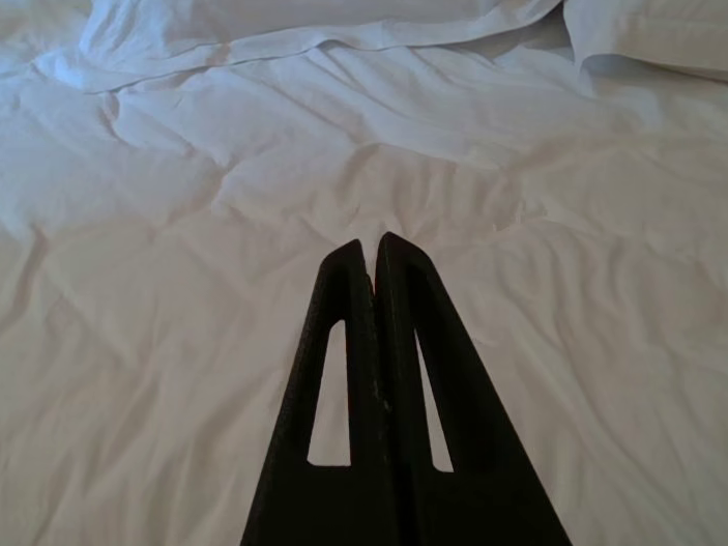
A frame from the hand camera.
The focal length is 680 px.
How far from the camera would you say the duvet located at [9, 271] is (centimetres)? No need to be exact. 56
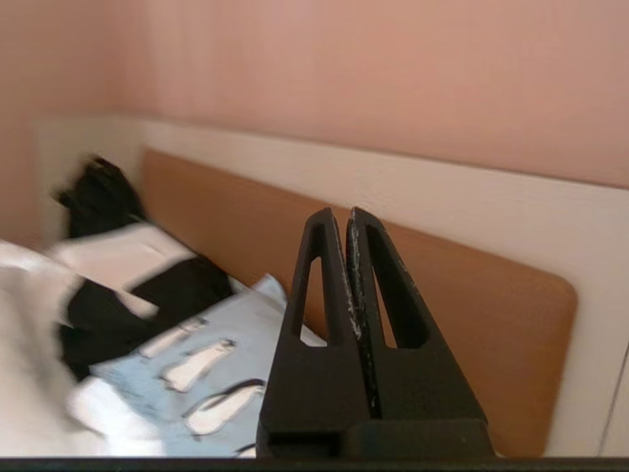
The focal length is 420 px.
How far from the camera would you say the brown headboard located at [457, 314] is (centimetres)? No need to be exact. 61
